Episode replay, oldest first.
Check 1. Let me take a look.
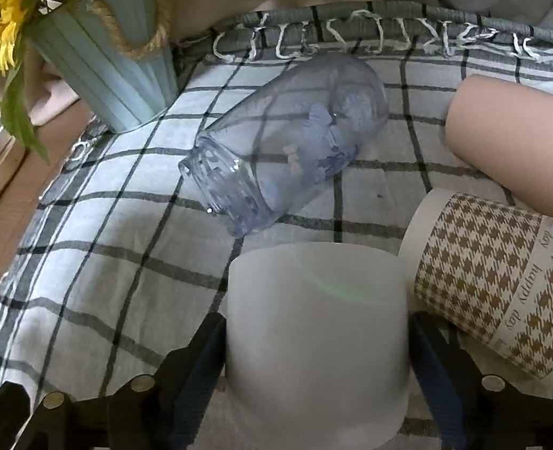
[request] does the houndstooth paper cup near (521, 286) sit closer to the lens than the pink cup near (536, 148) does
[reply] Yes.
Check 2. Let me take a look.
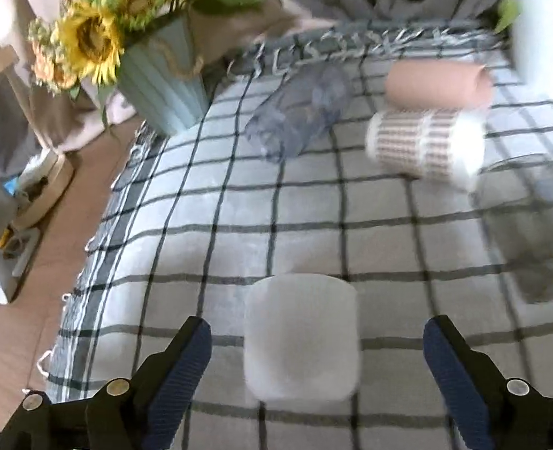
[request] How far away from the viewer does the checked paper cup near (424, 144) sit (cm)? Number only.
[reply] 23.0
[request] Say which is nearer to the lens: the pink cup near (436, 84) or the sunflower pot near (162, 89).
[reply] pink cup
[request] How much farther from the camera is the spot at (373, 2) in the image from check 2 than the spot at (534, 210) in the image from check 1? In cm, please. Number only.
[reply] 27.1
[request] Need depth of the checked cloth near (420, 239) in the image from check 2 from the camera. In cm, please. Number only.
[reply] 23.4
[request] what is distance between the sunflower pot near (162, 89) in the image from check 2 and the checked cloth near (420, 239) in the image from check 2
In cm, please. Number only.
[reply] 37.2
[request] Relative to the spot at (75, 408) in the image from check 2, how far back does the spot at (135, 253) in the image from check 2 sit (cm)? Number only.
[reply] 25.7
